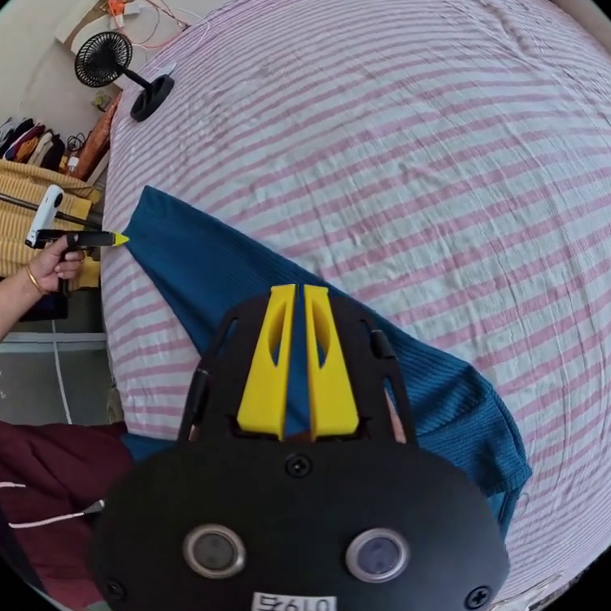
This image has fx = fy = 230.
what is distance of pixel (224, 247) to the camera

25.6 cm

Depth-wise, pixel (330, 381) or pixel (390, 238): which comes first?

pixel (330, 381)

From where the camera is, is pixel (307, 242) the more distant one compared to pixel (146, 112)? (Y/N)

N

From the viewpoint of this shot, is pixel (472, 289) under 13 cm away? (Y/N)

N

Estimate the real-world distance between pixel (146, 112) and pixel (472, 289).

75.7 cm

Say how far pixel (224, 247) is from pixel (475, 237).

27.0 cm

